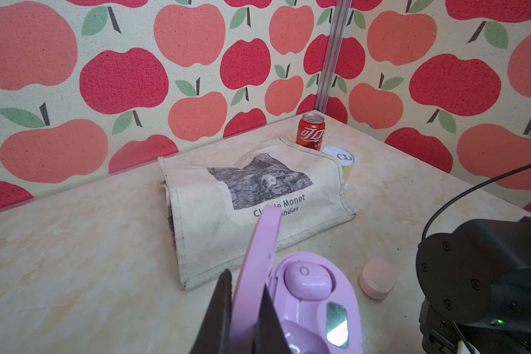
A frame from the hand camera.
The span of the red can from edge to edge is 2.4 inches.
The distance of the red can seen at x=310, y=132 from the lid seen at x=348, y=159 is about 4.1 inches.
